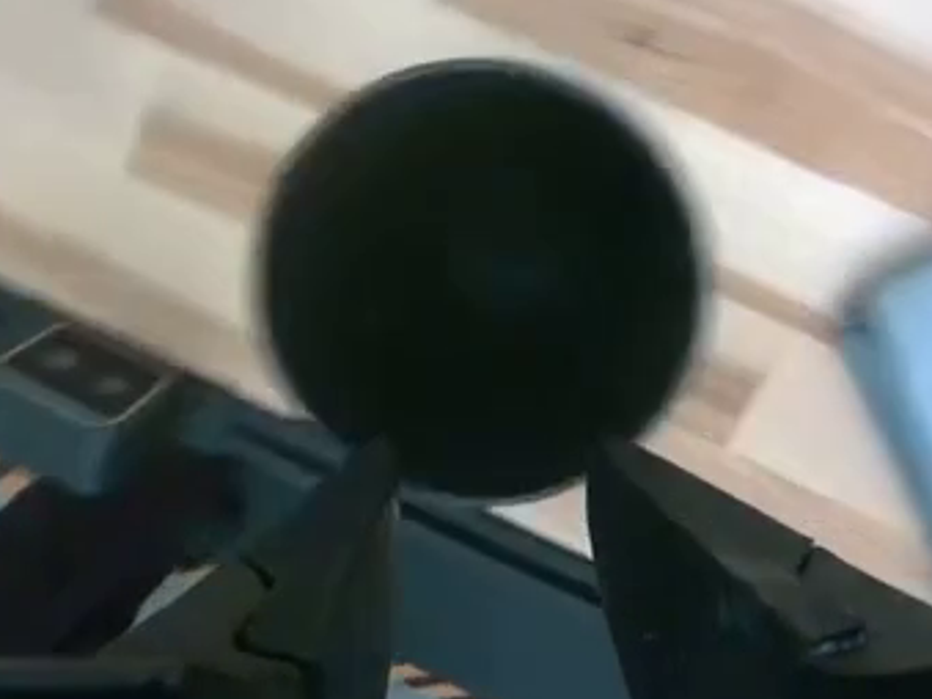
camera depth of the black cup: 15.7 centimeters
